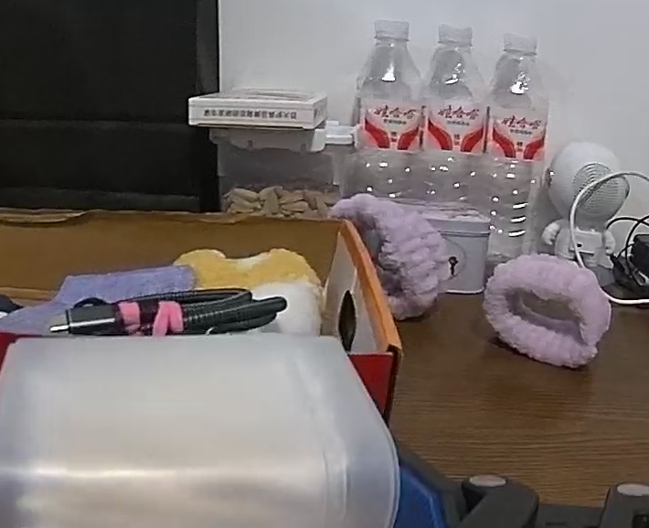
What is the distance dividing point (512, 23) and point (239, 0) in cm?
27.3

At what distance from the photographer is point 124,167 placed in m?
0.562

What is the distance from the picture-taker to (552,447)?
33.0 cm

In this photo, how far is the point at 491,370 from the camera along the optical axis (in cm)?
41.8

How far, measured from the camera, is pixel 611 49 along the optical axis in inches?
25.29

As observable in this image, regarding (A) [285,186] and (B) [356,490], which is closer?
(B) [356,490]

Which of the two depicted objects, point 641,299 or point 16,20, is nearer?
point 16,20

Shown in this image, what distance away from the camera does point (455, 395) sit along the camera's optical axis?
0.380m

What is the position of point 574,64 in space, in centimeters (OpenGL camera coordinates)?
(26.3, 20.1, -64.7)

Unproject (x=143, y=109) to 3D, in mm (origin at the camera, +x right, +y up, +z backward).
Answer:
(-149, 131, -549)

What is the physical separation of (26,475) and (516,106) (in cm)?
60.1

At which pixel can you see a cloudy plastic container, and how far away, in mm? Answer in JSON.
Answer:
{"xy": [186, 461], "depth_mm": 104}

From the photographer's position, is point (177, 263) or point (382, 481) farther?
point (177, 263)

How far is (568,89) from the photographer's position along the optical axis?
0.654 m

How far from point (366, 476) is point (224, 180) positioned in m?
0.470

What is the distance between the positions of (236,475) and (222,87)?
0.596 m

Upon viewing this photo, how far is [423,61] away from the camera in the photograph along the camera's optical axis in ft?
2.118

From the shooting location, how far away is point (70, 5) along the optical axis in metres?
0.534
